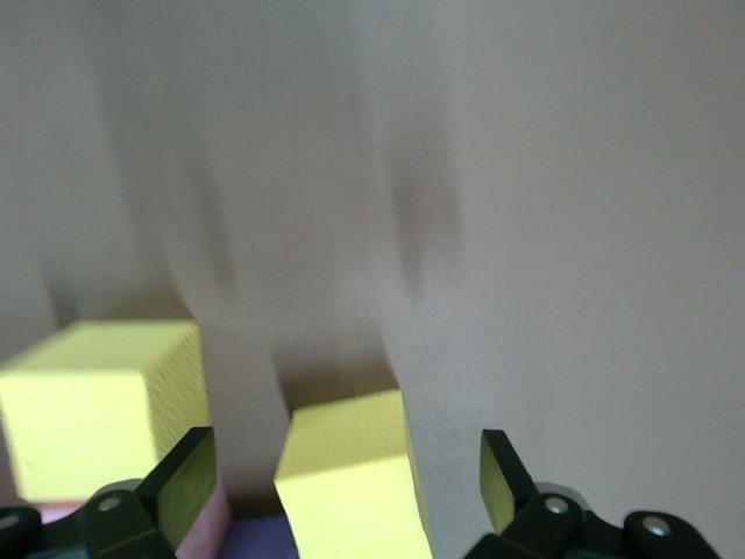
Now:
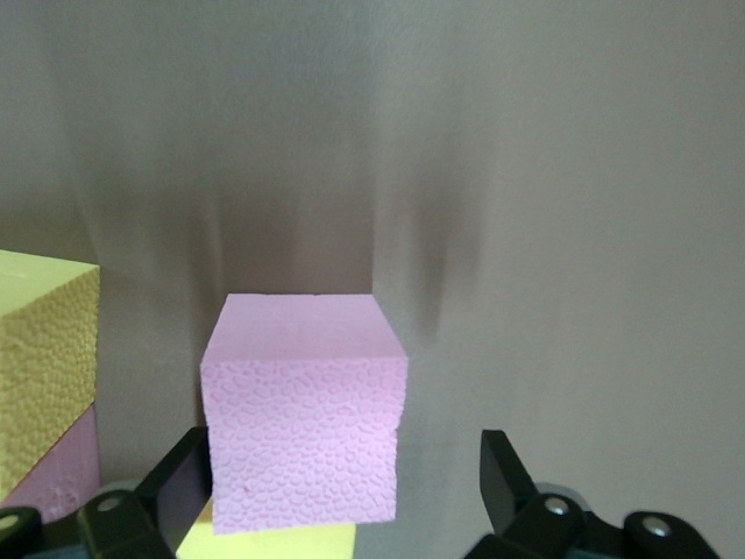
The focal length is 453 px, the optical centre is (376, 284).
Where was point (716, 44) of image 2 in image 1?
[656, 49]
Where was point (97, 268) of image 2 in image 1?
[196, 326]
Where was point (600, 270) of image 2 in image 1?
[596, 257]
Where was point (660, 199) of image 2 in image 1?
[638, 187]
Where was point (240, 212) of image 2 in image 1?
[290, 268]
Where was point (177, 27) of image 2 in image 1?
[222, 146]
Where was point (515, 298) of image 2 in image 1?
[524, 294]
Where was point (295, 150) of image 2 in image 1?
[321, 214]
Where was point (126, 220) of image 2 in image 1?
[211, 289]
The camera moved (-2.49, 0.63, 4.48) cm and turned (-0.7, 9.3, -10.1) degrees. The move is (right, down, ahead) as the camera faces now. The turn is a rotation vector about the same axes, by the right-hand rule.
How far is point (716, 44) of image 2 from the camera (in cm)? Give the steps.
Same point in image 1: (656, 49)
Lens distortion: small
Corrected for the turn = (656, 49) rotated by (0.7, -9.3, 10.1) degrees = (597, 105)
Parallax in x = 597 - 716 = -119 px
Pixels from centre = 597 - 376 = 221 px
Depth = (focal length * move right - pixels from centre * move ahead) / parallax = (453 * (-2.49) - 221 * 4.48) / (-119) = (-1127.97 - 990.08) / (-119) = -2118.05 / (-119) = 17.8 cm
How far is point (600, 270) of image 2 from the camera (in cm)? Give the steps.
Same point in image 1: (596, 257)
Lens distortion: small
Corrected for the turn = (596, 257) rotated by (0.7, -9.3, 10.1) degrees = (513, 284)
Parallax in x = 513 - 600 = -87 px
Pixels from centre = 513 - 376 = 137 px
Depth = (focal length * move right - pixels from centre * move ahead) / parallax = (453 * (-2.49) - 137 * 4.48) / (-87) = (-1127.97 - 613.76) / (-87) = -1741.73 / (-87) = 20.0 cm
